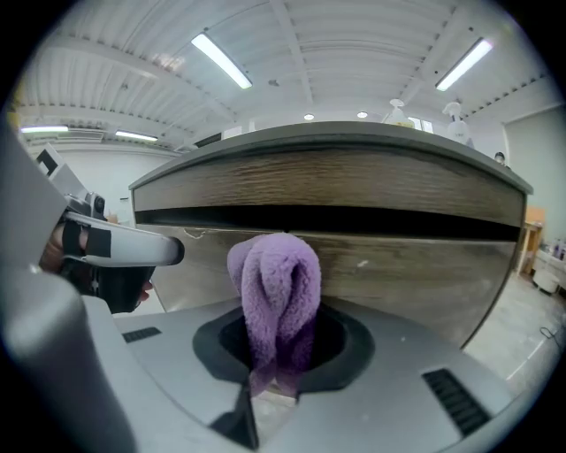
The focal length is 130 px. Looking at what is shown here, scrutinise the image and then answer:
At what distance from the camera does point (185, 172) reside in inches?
5.53

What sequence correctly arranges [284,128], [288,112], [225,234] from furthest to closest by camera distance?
1. [288,112]
2. [225,234]
3. [284,128]

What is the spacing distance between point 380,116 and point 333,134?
157.55 inches

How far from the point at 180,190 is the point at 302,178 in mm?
148

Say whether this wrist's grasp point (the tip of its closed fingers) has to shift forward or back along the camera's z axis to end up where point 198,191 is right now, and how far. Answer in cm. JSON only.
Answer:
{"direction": "forward", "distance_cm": 2.3}

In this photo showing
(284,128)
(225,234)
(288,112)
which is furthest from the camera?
(288,112)

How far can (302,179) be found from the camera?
106mm

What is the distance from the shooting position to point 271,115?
2515mm

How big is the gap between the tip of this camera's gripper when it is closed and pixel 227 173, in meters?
0.123

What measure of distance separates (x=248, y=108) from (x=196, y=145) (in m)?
2.368

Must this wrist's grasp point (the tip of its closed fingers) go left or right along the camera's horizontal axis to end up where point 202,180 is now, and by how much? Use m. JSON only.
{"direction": "left", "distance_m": 0.086}

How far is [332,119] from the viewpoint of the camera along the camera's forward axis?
2.525 meters

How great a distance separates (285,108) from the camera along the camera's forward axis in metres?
2.375

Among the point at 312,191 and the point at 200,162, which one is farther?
the point at 200,162

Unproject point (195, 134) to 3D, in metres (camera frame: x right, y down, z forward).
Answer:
(-2.753, -2.780, 3.131)

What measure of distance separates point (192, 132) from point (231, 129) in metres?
1.361

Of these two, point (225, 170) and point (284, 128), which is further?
point (225, 170)

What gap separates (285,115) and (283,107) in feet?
0.599

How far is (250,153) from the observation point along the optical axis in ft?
0.375

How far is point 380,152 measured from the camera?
0.275 feet

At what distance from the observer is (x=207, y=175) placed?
0.437 ft

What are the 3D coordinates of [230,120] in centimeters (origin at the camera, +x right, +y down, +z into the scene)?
(-137.1, -262.3, 267.2)

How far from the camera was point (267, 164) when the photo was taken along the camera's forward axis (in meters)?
0.113

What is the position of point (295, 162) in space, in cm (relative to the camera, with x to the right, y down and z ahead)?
(0.9, -5.3, 10.5)

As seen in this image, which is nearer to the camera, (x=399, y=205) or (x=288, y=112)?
(x=399, y=205)

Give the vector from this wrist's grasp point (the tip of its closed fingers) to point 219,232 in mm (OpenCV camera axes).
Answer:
(-61, -47, 23)

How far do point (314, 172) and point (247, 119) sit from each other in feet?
12.254
